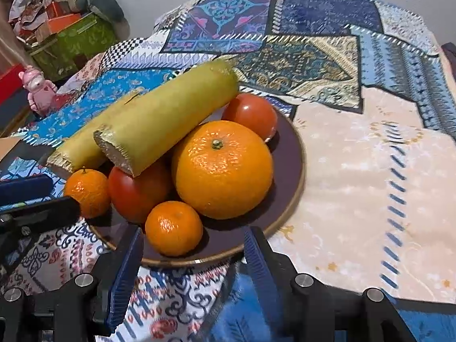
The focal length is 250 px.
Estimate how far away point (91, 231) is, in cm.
19.0
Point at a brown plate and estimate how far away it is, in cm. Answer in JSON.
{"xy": [222, 240], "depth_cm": 15.7}
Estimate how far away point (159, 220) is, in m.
0.146
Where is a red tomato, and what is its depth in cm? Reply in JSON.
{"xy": [135, 197], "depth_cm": 15.5}
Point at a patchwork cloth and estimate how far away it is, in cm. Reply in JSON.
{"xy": [402, 133], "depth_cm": 15.4}
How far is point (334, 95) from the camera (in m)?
0.253
